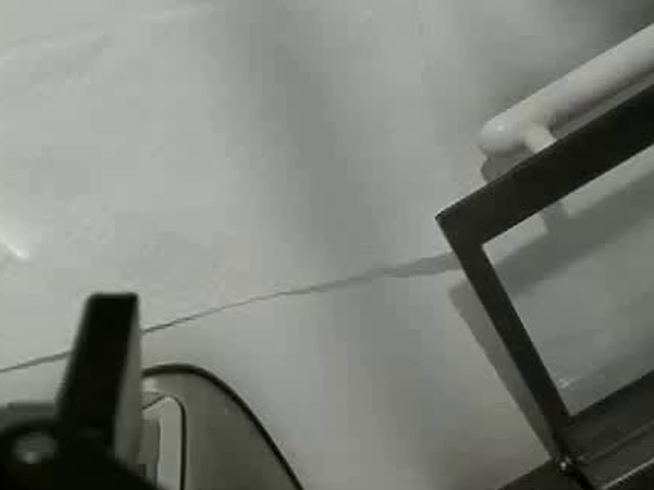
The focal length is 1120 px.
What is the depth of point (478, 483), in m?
0.612
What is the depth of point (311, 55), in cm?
54.0
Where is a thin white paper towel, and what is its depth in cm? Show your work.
Position in the image: (181, 158)
Opposite edges: (79, 37), (158, 321)
Size in the image = √((158 − 79)² + (321 − 37)²) = 295 px
Physical size ≈ 14.8 cm
Distance from the camera = focal length × physical size / size in the image = 1120 × 14.8 / 295 = 56.2 cm
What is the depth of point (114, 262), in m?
0.564
